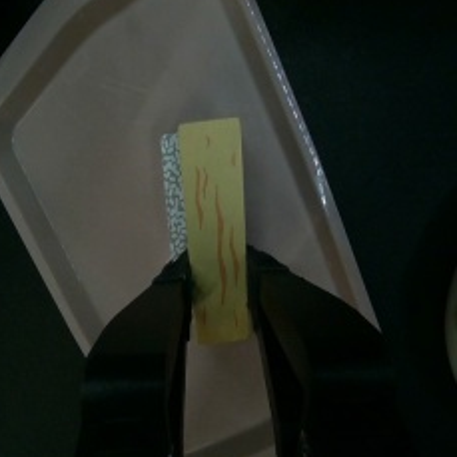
Measure the straight-line distance from the rice at (172, 192) to the pink tray at (88, 116). ~5.7 cm
How wide do my fingers need to spread to hold the egg block at (212, 216)? ~2.2 cm
If I'm looking through this camera, how far away is the pink tray at (88, 116)? ~16.0 cm
